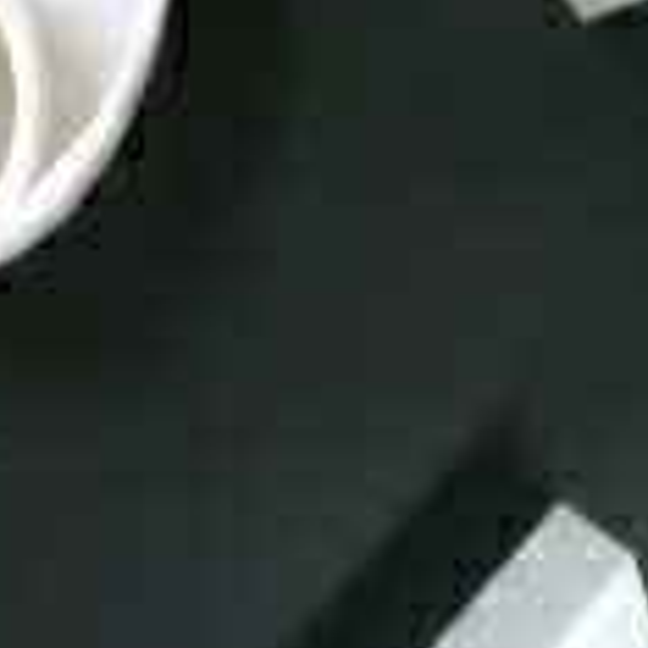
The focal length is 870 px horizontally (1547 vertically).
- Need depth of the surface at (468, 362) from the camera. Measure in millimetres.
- 198mm
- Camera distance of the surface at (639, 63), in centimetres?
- 20.2cm
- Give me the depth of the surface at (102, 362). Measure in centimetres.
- 18.1cm
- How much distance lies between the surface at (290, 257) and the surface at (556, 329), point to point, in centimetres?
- 6.2cm
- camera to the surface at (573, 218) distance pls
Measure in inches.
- 7.9in
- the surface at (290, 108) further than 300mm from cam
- no
